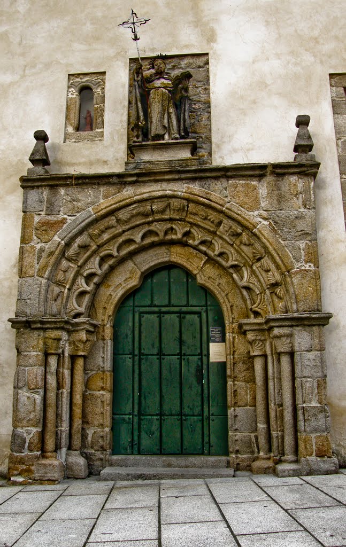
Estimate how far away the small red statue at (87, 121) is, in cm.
555.1
